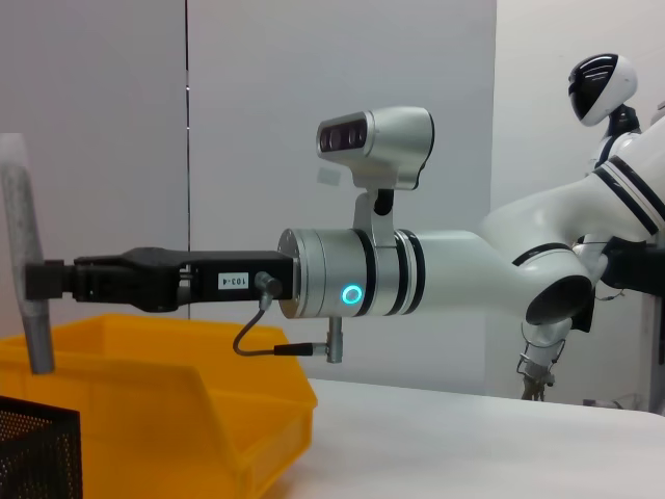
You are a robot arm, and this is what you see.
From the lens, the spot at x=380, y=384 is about 824 millimetres away.
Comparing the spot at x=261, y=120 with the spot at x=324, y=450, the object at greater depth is the spot at x=261, y=120.
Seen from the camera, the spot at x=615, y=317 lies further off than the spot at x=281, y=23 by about 1330 millimetres.
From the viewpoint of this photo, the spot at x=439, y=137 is 795 millimetres away.
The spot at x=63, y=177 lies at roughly 638 millimetres from the camera.
